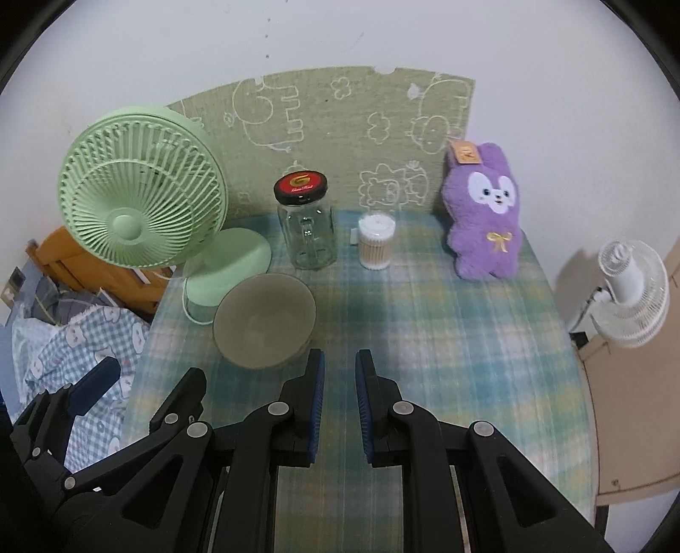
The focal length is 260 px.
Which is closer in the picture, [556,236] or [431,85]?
[431,85]

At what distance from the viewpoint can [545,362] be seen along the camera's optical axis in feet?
0.93

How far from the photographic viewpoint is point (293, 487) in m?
0.23

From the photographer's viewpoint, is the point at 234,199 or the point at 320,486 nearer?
the point at 320,486

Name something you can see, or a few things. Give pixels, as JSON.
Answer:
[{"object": "white fan", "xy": [628, 293]}]

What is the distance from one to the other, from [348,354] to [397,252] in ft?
0.64

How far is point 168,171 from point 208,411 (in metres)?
0.28

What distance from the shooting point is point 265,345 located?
30.9cm

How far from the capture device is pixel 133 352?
0.60 m

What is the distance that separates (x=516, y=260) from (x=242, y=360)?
422mm

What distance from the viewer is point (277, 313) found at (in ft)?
1.08

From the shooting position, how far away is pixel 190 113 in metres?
0.30

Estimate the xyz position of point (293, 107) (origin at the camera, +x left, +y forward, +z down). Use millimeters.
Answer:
(67, 319, -274)

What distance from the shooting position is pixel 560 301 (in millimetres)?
680

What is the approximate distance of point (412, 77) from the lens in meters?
0.27

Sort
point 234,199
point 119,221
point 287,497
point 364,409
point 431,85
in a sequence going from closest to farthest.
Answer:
point 364,409 < point 119,221 < point 287,497 < point 431,85 < point 234,199

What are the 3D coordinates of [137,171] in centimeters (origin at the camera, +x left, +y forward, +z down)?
(17.1, 15.7, -10.3)

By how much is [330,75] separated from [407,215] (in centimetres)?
28.6
